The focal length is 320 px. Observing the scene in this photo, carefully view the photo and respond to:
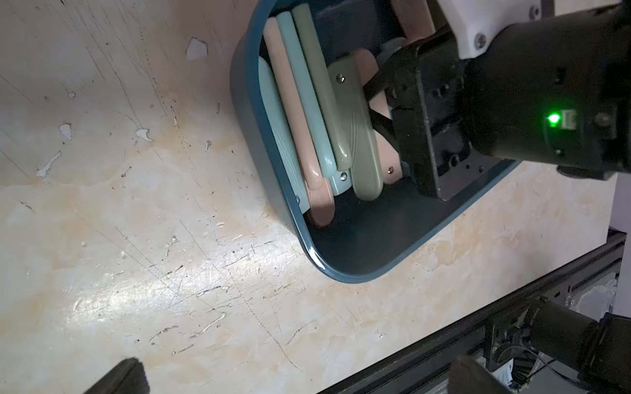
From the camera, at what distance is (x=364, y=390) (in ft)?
1.024

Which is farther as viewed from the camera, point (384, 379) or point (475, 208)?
point (475, 208)

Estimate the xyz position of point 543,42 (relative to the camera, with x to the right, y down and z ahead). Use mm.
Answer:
(86, -55, 130)

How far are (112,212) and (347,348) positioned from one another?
8.68 inches

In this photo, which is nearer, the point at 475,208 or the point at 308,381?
the point at 308,381

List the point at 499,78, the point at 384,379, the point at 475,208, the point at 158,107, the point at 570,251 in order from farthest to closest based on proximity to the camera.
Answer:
the point at 570,251 → the point at 475,208 → the point at 384,379 → the point at 158,107 → the point at 499,78

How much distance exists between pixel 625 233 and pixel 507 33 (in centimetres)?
71.5

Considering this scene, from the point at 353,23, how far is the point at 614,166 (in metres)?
0.173

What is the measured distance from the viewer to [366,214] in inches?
9.69

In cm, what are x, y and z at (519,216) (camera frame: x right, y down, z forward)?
(24.9, 2.2, 41.8)

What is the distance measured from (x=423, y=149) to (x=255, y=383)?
0.662ft

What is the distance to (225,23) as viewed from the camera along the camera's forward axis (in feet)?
0.616

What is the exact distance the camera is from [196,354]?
0.212 m

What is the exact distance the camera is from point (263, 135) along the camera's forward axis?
0.145m

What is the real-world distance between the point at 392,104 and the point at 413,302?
226 millimetres

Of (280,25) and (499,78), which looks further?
(280,25)

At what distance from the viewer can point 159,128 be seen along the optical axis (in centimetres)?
17.7

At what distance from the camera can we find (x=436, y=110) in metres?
0.150

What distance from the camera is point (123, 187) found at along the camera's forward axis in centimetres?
17.2

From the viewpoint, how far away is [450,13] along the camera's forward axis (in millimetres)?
142

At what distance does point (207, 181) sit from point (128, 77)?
0.068 m

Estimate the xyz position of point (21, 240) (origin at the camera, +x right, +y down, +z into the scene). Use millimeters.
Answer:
(-147, 20, 151)

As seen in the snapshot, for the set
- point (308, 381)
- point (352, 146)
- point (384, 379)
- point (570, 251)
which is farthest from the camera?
point (570, 251)
